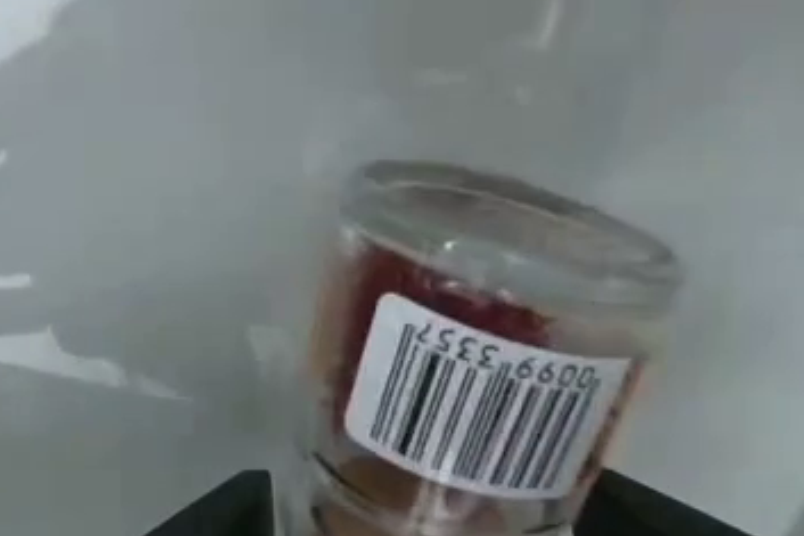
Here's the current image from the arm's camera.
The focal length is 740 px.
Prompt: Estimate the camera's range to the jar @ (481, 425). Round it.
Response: ~9 cm

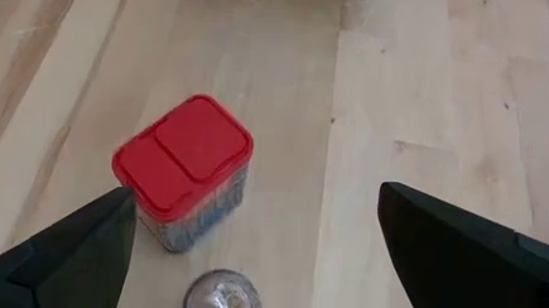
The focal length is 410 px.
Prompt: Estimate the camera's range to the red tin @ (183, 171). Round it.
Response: ~20 cm

